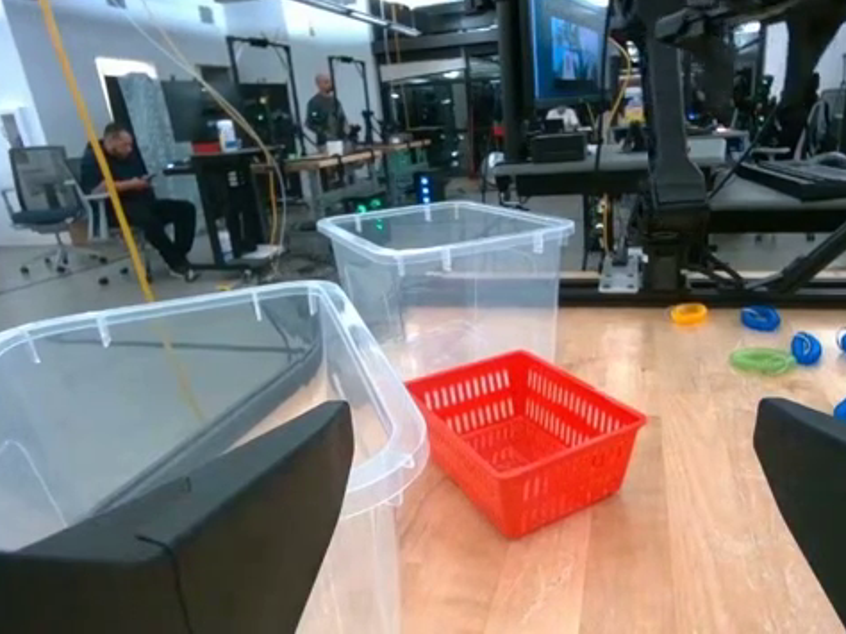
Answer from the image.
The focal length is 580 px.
<question>How far ahead of your fingertips is the red basket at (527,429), counting only the way the gripper faces in metres?</question>
<answer>about 0.298 metres</answer>
<question>in gripper frame, up/down to the red basket in metres?</question>
<answer>down 0.179 metres</answer>
